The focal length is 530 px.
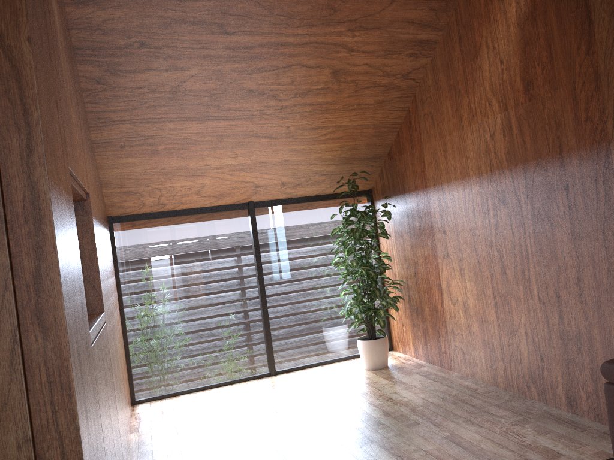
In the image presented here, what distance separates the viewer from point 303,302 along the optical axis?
4.86 meters

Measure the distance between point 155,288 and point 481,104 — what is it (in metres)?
2.93

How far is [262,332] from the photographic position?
4.73m

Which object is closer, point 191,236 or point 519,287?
point 519,287

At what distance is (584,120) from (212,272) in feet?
10.2

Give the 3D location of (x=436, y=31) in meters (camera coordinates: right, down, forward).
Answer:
(0.83, -1.39, 3.66)

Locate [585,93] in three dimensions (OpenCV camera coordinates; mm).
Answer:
(1330, -690, 2620)

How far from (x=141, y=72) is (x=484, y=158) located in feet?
7.32

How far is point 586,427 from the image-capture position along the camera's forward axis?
2763mm

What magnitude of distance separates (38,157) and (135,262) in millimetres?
3054

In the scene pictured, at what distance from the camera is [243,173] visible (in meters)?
4.38

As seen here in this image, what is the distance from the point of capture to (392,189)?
4694 millimetres

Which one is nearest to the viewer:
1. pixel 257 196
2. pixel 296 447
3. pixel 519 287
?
pixel 296 447

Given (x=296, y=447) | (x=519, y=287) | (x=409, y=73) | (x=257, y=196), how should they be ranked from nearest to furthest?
(x=296, y=447), (x=519, y=287), (x=409, y=73), (x=257, y=196)

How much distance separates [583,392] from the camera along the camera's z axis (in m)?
2.87

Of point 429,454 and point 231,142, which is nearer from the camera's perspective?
point 429,454

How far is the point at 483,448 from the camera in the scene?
8.75 ft

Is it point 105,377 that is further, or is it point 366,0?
point 366,0

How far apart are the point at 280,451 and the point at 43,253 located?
1.98m

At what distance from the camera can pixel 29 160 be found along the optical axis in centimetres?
149

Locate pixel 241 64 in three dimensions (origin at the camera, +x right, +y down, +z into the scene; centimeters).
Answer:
(-48, -109, 345)

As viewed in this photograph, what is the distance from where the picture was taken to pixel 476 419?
10.1 feet

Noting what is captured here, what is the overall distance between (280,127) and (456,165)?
1335 mm
